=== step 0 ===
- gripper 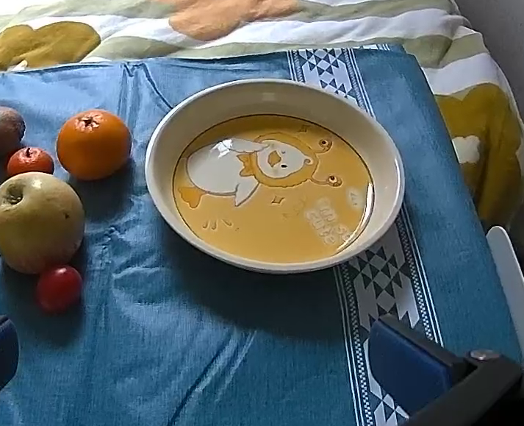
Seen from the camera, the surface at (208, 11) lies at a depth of 96.3 centimeters.
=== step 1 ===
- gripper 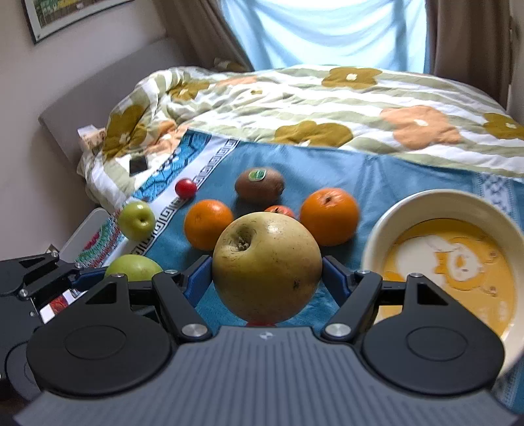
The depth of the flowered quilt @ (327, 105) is 85.3 centimeters.
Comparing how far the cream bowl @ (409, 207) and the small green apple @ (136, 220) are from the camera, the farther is the small green apple.
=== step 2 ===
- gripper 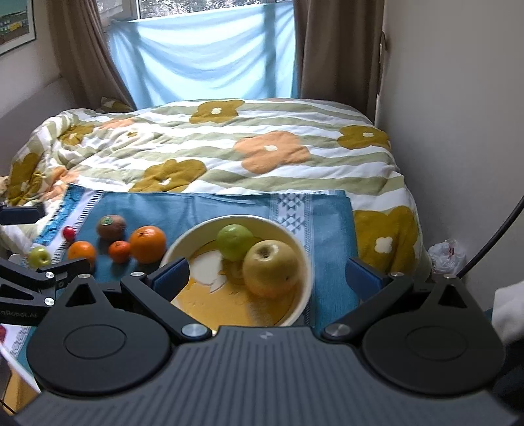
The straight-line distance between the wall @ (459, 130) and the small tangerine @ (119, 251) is 98.2 centimeters.
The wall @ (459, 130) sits 60.5 centimeters from the camera.
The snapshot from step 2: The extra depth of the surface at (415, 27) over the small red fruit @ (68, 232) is 33.6 centimeters.
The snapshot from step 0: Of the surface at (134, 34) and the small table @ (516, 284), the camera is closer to the small table @ (516, 284).
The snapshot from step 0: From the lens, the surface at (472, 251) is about 41.5 centimeters away.
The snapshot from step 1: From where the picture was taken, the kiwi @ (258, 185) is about 29.5 centimeters away.
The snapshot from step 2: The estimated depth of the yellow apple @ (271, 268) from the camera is 27.6 centimeters.
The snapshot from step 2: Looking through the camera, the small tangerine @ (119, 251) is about 33.9 centimeters away.
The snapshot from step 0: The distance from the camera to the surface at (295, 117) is 50.0 centimeters.
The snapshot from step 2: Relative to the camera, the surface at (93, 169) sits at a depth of 93.5 centimeters.
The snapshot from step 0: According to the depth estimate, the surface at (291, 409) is 33.5 centimeters from the camera.
